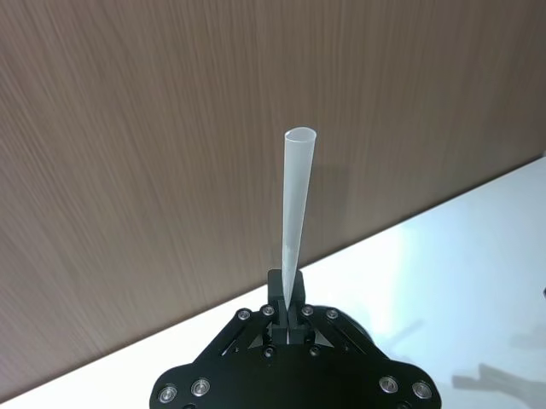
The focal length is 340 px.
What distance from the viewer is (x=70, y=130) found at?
0.783 ft

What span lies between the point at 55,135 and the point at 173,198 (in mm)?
106

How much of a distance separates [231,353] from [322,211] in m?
0.293

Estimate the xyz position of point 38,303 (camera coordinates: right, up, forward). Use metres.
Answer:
(-0.211, -0.088, 0.300)

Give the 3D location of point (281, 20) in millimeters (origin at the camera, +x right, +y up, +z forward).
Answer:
(8, 149, 267)

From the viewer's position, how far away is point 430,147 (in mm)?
450

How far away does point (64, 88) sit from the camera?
224 mm

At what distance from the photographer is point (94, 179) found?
26.5 centimetres

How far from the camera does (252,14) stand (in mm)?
255

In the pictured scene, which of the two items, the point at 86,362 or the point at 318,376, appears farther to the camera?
the point at 86,362

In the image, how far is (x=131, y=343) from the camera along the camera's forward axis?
0.385 m

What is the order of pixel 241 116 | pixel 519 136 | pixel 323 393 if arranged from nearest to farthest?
pixel 323 393, pixel 241 116, pixel 519 136

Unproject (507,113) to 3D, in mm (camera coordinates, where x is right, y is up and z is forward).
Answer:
(350, 138, 495)

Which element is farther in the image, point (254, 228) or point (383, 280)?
point (383, 280)

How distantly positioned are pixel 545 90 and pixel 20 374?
77.3cm

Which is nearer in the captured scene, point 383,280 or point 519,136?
point 383,280

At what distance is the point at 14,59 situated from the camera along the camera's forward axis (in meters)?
0.204

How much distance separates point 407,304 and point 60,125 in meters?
0.392

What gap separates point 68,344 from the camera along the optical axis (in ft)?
1.120

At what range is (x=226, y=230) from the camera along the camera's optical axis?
360 millimetres

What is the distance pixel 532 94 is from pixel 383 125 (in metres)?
0.296

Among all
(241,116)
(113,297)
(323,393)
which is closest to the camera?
(323,393)

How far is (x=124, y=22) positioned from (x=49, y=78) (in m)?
0.061
